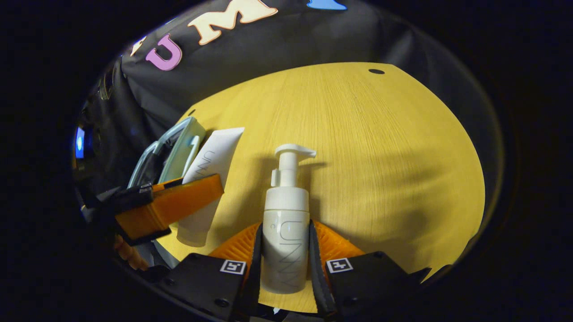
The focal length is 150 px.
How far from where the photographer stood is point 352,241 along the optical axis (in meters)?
0.14

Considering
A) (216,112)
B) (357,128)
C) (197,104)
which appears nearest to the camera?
(357,128)

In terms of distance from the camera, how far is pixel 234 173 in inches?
10.64

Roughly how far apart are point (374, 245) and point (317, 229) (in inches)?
3.61

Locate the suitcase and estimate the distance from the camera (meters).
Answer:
(178,145), 0.275 meters

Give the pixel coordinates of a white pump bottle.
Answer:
(286, 232)

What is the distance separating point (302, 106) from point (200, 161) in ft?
0.88

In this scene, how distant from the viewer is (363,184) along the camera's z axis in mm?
176

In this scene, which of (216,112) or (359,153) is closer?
(359,153)

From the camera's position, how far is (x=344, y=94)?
0.966ft

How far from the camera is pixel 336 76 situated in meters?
0.36

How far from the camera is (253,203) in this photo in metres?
0.22

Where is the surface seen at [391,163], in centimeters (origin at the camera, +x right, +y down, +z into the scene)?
(15.8, -0.3, 17.5)

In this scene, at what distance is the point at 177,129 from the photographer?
13.97 inches

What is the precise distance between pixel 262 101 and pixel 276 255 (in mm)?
437

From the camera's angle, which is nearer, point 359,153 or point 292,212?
point 292,212

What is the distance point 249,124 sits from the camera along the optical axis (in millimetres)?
348

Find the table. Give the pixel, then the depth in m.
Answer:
[357, 134], 0.222 m

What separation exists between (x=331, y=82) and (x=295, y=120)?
0.21m

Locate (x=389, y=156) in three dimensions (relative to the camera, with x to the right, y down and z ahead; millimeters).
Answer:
(159, -16, 181)
